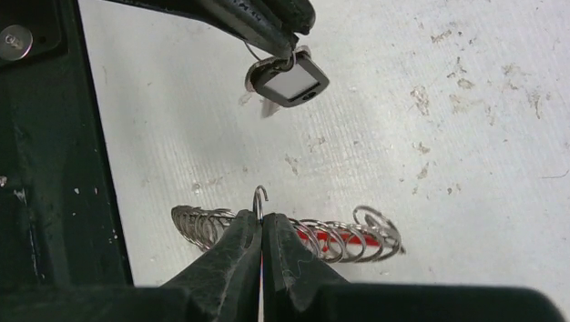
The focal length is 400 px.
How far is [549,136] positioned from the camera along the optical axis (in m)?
0.270

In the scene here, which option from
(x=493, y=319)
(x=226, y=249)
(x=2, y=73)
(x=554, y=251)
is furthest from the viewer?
(x=2, y=73)

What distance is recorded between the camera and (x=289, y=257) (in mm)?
95

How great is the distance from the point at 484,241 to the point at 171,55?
25.6 centimetres

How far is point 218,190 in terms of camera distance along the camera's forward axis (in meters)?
0.275

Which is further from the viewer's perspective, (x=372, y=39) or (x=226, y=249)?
(x=372, y=39)

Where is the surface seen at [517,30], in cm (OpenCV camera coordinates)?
(16.4, -9.2, 28.6)

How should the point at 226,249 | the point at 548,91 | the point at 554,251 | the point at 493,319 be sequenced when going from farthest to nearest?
1. the point at 548,91
2. the point at 554,251
3. the point at 226,249
4. the point at 493,319

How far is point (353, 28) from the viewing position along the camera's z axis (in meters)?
0.294

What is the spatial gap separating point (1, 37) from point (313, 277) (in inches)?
13.36

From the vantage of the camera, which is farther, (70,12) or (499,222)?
(70,12)

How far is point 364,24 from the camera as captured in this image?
294 millimetres

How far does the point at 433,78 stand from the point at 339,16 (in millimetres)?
82

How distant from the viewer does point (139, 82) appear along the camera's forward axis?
0.296m

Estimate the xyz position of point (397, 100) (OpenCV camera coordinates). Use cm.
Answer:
(7.8, -4.2, 28.1)

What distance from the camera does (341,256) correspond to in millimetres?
261

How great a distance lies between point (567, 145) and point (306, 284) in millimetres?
267

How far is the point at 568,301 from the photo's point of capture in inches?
9.80

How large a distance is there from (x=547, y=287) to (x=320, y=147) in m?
0.168

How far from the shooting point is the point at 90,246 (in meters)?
0.272

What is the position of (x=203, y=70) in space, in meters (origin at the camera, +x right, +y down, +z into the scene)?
(-0.061, -0.067, 0.294)

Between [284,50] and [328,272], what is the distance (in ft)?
0.196
